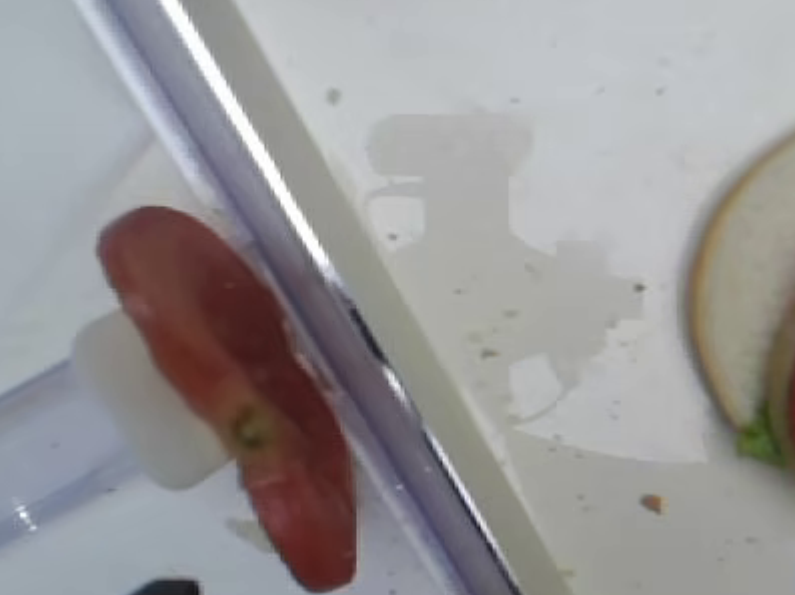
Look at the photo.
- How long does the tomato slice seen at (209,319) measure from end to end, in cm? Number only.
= 8.4
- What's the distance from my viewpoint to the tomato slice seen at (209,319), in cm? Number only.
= 19.6
